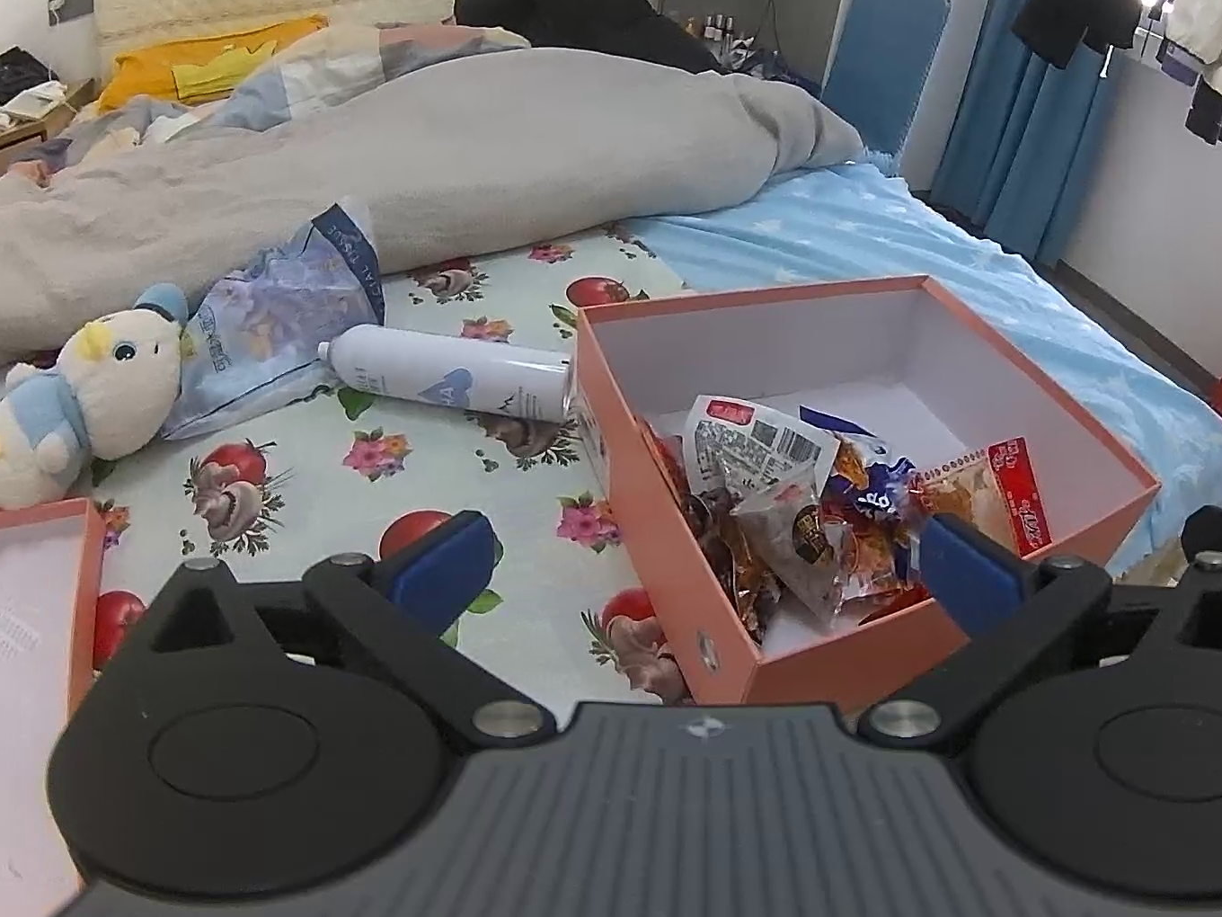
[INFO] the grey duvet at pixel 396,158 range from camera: 743 mm
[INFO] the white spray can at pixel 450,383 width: 58 mm
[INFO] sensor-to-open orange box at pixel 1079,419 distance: 464 mm
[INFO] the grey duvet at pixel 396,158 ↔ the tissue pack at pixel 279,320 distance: 315 mm
